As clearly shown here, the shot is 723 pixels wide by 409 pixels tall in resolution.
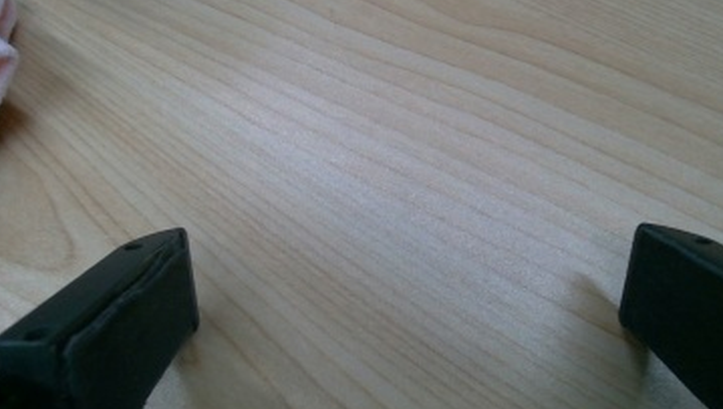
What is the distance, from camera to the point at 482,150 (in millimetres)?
116

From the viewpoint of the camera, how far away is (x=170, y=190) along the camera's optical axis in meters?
0.112

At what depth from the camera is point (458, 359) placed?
0.301ft

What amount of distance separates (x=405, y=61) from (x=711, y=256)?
92 mm

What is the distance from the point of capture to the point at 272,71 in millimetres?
130

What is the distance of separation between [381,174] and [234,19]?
0.243ft

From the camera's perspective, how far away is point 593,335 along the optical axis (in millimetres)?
94

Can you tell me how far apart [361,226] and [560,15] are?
0.098 metres

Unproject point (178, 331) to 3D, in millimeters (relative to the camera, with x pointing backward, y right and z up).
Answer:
(-77, -32, -22)

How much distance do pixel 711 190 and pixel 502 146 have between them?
2.11 inches

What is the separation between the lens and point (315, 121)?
4.76 inches

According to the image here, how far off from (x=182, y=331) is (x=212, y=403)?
0.059 feet

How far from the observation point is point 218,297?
0.099 metres

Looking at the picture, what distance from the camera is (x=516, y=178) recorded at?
0.367 feet

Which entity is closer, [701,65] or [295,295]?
[295,295]

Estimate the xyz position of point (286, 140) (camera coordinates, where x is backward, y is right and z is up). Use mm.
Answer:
(-118, -20, 17)

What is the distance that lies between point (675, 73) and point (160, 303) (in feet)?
0.486

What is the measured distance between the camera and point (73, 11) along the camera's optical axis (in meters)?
0.144

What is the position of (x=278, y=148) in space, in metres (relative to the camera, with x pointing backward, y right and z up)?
(-0.117, -0.022, 0.015)

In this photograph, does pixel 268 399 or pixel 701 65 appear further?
pixel 701 65
